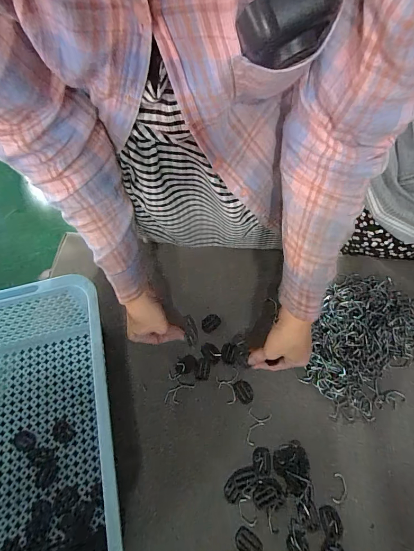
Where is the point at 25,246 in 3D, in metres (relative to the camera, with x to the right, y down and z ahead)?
(-0.987, -0.160, 1.750)

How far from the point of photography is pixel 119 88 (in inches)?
9.42

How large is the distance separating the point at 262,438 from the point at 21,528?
345 millimetres

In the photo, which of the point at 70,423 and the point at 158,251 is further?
the point at 158,251

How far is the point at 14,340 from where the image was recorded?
53.9 cm

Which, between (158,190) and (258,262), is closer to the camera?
(158,190)

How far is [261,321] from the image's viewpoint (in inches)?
21.65

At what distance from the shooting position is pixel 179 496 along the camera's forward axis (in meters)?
0.437

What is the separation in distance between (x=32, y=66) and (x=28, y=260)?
1.701 m

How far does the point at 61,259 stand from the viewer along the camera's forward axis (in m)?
0.633

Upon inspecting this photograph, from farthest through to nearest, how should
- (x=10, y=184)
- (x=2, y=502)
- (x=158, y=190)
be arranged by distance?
1. (x=10, y=184)
2. (x=2, y=502)
3. (x=158, y=190)

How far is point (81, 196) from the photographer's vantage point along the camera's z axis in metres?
0.342

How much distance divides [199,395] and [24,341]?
310 mm

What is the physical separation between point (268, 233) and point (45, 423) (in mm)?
463

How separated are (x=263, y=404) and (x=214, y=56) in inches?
17.74

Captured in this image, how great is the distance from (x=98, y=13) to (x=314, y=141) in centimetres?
17.7

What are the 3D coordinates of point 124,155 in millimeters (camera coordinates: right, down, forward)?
(-90, -132, 354)

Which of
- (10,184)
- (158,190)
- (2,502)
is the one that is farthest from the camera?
(10,184)

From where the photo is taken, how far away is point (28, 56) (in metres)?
0.234

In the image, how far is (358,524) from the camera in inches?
16.42

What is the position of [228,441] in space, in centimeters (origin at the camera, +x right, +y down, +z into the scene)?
(3.2, 24.2, 47.0)

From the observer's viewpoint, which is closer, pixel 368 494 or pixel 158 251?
pixel 368 494

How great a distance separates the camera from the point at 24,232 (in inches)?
70.29
